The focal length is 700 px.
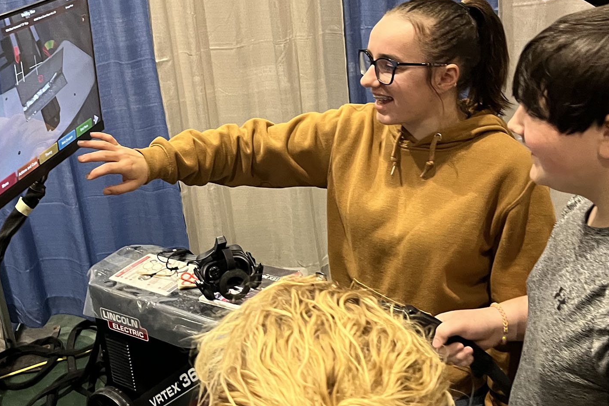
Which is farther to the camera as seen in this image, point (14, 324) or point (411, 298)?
point (14, 324)

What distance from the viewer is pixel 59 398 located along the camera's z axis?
2503 mm

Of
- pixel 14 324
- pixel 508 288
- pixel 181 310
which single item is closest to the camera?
pixel 508 288

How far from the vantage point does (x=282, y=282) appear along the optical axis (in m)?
0.73

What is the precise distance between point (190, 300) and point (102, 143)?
0.69 metres

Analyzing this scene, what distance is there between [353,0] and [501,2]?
531 millimetres

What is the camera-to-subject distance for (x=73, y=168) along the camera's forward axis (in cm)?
267

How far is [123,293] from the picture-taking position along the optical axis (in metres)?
2.03

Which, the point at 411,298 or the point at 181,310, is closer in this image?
the point at 411,298

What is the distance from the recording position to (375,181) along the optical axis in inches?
54.0

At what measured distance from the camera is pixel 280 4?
8.59 ft

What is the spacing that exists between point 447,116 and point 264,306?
78 centimetres

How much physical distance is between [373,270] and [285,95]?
1.48 meters

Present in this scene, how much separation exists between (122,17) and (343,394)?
87.7 inches

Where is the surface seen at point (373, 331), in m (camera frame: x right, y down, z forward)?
(0.06, 0.12, 0.65)

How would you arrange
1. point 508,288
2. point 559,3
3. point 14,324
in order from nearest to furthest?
point 508,288 → point 559,3 → point 14,324

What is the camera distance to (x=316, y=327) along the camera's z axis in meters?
0.65

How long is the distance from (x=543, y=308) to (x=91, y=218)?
218 cm

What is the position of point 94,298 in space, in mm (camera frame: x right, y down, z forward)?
(-637, 291, 2117)

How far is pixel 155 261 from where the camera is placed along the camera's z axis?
220 centimetres

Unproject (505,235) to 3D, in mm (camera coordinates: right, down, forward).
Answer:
(353, 57, 1228)

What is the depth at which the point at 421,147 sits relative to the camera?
1.34m

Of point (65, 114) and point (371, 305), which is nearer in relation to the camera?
point (371, 305)
